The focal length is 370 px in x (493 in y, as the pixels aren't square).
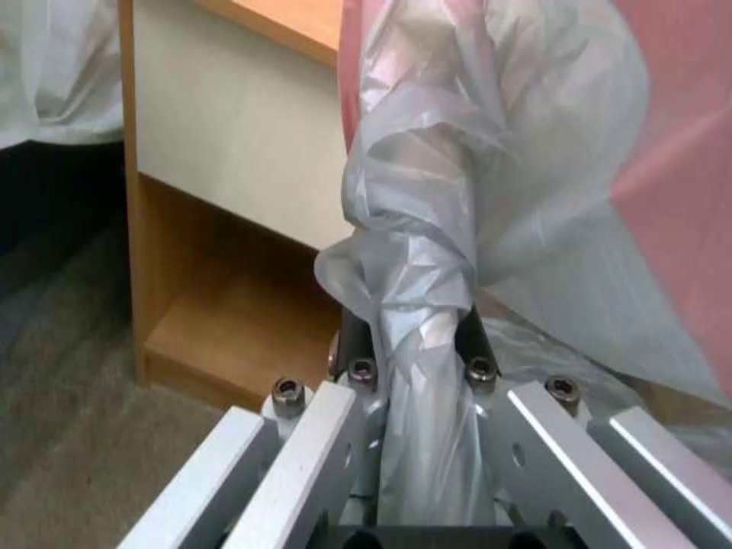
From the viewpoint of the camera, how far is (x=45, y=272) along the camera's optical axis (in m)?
0.603

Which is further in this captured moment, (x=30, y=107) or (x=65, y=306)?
(x=65, y=306)

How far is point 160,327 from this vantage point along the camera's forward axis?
55.6 cm

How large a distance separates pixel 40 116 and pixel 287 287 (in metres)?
0.406

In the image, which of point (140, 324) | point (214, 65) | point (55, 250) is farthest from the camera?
point (55, 250)

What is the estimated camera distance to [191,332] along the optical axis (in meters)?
0.569

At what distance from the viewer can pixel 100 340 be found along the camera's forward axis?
57.5 centimetres

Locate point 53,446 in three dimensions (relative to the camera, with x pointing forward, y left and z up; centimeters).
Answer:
(47.2, 39.9, -16.7)

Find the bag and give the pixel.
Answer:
(420,305)

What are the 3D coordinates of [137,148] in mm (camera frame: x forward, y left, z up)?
(398, 245, 101)

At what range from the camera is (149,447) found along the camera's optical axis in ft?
1.661

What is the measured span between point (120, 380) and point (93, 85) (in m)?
0.317

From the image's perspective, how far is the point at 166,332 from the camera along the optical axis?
0.553 meters

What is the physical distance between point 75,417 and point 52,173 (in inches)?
9.91

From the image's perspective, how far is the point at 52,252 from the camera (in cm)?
61.8

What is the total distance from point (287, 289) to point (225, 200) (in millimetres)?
299

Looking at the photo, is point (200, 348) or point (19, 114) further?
point (200, 348)

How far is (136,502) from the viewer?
0.463m
